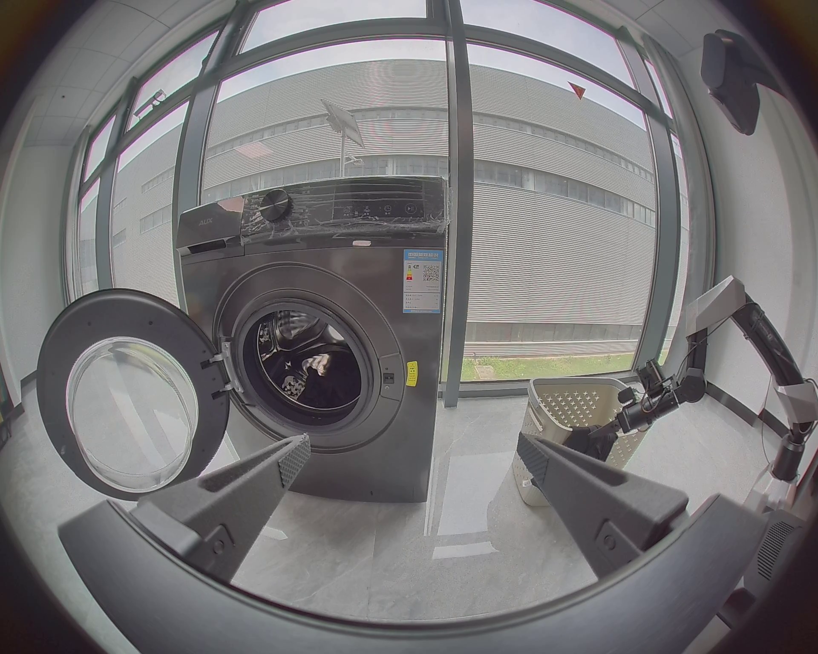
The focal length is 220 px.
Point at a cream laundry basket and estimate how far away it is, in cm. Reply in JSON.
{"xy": [563, 403], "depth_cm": 64.8}
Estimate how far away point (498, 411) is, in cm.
101.9
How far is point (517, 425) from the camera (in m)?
0.913
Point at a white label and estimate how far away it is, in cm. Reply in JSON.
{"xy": [421, 264], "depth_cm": 36.8}
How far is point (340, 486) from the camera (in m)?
0.541
